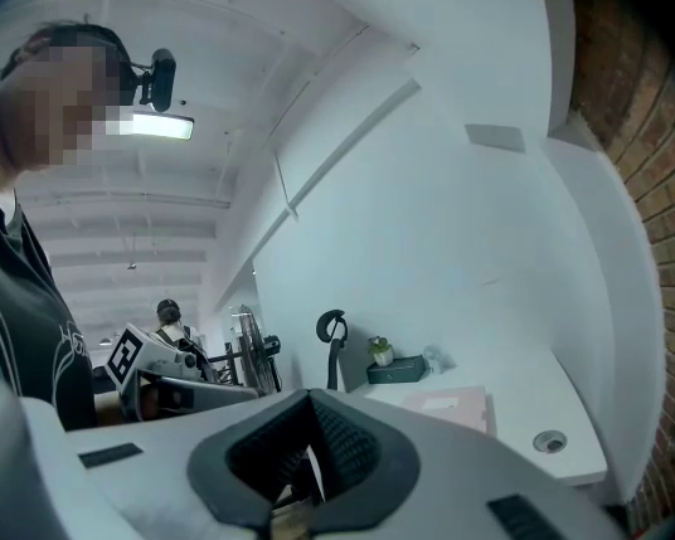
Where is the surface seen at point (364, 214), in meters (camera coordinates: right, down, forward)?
(0.156, -0.315, 1.075)

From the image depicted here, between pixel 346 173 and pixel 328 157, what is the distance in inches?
7.69

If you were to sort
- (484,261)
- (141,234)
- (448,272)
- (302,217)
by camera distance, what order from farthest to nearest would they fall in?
(141,234), (302,217), (448,272), (484,261)

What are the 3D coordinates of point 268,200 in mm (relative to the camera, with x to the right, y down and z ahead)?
(-676, -713, 1800)

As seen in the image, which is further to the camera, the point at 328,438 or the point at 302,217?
the point at 302,217

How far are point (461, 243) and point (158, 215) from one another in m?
4.098

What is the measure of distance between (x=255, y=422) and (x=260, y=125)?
8.560 ft

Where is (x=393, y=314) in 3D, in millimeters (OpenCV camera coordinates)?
(285, 218, 930)

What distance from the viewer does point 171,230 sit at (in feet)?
9.225

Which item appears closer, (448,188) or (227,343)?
(448,188)

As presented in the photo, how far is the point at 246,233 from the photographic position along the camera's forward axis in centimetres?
219.5

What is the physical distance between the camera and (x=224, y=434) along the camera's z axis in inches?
1.94

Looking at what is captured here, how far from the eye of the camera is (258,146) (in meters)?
2.036

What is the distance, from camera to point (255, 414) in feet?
0.231

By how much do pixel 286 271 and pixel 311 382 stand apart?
0.967 meters

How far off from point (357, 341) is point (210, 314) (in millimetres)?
4393

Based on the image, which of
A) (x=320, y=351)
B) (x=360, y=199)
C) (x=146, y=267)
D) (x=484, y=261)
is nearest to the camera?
(x=484, y=261)

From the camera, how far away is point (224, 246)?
2917mm

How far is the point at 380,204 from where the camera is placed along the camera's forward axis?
1.002 metres

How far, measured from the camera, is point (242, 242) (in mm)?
2291

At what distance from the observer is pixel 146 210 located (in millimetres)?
2191

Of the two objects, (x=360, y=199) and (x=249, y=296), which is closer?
(x=360, y=199)

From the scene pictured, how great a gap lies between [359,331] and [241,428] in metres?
1.068
